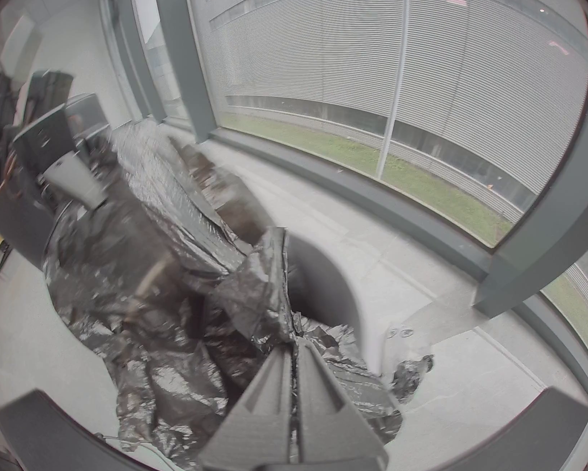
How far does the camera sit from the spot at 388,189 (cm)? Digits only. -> 51.1
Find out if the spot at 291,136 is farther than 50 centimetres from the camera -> yes
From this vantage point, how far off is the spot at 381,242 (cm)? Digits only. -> 45.5
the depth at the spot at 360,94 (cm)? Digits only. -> 39.6
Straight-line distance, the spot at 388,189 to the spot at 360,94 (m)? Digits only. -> 0.272
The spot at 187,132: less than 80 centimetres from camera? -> no
